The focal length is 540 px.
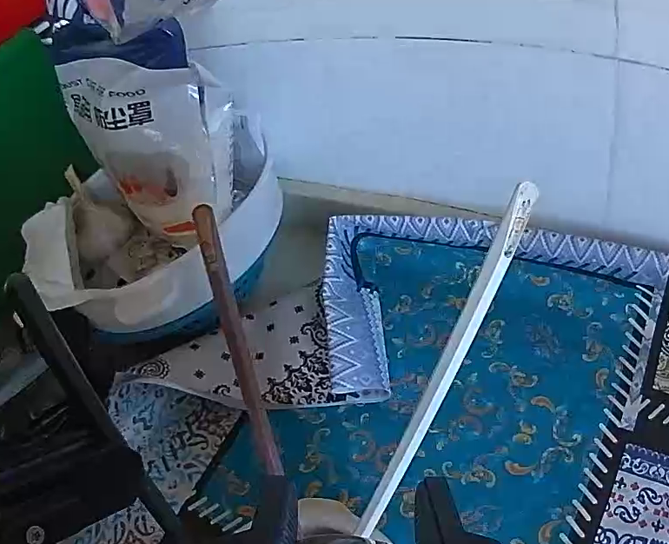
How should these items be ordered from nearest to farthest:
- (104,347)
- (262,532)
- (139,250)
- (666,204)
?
(262,532) → (666,204) → (104,347) → (139,250)

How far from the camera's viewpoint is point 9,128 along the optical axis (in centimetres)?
36.3

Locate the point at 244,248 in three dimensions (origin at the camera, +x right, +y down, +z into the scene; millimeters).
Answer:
(-58, -16, 346)

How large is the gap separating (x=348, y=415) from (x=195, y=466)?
107 millimetres

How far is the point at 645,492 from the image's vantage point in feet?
0.776

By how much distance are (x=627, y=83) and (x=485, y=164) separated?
0.363 feet

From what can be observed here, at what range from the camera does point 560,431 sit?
0.276 meters

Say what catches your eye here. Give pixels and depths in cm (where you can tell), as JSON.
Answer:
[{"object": "brown chopstick", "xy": [235, 345], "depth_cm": 18.0}, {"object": "white chopstick", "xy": [443, 380]}]

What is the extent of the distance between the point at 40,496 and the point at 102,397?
223 millimetres

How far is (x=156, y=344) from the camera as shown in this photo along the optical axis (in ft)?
1.156

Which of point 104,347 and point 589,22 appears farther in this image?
point 104,347

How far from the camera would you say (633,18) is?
0.671 ft

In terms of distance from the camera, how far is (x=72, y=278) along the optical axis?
0.327 meters

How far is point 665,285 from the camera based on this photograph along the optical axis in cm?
27.7

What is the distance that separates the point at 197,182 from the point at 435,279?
0.179 metres

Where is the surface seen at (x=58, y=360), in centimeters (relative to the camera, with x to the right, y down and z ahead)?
(-6.8, 1.9, 11.9)

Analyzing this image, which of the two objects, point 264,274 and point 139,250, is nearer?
point 139,250

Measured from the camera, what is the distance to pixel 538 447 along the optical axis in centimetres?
27.4
